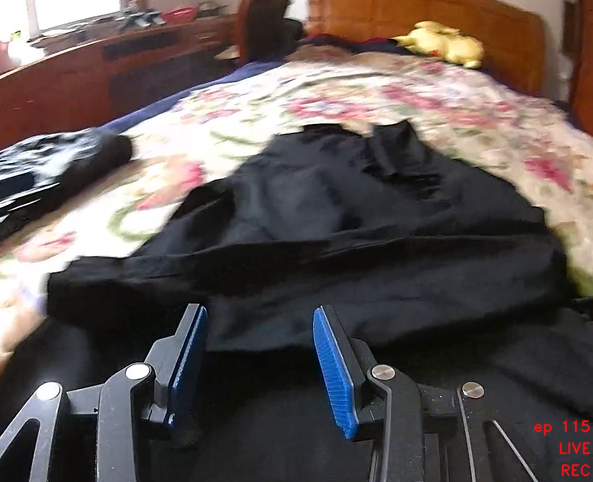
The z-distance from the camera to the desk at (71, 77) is 81.9 cm.
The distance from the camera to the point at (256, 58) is 121.4 cm.
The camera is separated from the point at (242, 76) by 97.3 cm.
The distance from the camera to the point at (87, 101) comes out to 92.8 cm.
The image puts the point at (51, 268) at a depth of 26.7 cm.
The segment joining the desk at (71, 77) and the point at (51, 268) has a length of 99.3 cm.
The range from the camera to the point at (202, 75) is 149.6 cm.
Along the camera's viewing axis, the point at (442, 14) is 123.1 cm out.
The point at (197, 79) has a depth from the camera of 147.8 cm.
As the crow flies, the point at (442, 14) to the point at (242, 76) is 120.2 cm.
